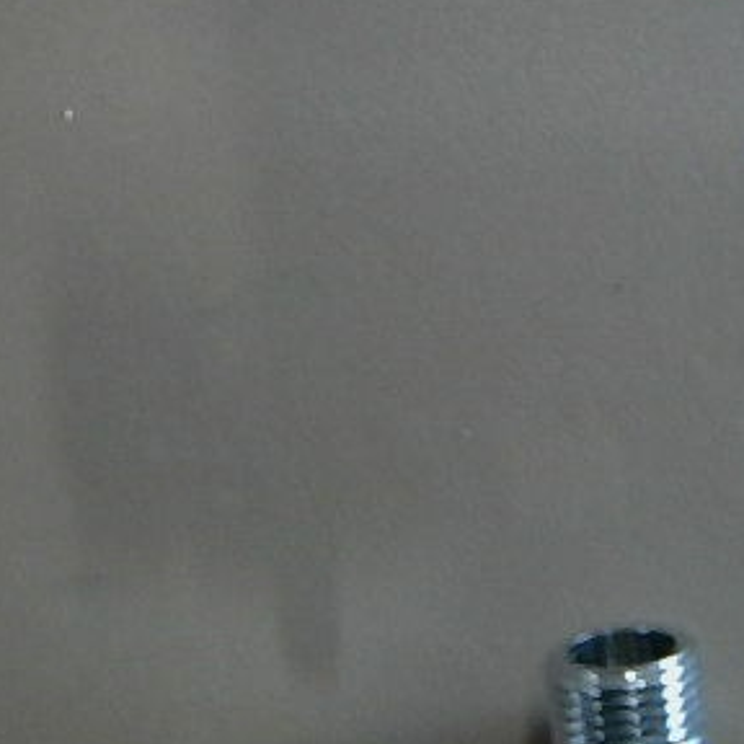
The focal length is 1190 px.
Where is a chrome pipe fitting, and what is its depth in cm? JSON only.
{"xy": [629, 711], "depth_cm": 15.1}
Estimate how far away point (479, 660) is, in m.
0.184
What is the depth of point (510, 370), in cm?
18.5
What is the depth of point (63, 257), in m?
0.186
